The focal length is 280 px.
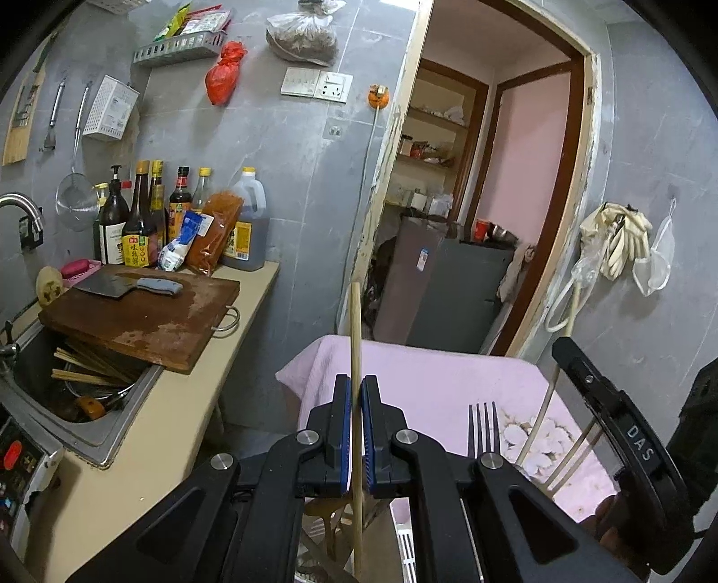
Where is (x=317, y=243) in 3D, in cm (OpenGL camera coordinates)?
(-10.1, 18.7, -72.8)

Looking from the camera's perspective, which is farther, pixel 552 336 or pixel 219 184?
pixel 552 336

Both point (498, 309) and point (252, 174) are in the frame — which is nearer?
point (252, 174)

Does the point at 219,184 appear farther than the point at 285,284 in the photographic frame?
No

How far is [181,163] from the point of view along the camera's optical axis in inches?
22.35

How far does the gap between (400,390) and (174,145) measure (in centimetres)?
82.3

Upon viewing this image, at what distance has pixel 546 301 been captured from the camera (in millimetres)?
864

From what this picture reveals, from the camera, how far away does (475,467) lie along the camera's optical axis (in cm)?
6.6

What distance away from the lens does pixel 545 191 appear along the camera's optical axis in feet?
3.377

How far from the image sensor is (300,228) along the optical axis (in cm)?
70.2

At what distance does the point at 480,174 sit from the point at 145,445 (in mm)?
2134

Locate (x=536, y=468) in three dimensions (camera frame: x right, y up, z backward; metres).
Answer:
(0.267, -0.228, -0.291)

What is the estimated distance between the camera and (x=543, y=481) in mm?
268

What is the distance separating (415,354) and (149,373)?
0.425 metres

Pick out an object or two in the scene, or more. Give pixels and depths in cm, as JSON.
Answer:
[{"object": "fork", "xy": [479, 436], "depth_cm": 34.5}, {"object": "chopstick", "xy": [355, 341], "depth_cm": 13.7}, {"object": "pink cloth", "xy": [431, 377], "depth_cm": 43.9}]

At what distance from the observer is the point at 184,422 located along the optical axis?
0.824 ft

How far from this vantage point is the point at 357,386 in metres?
0.124

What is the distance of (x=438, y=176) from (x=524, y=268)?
115.9 cm
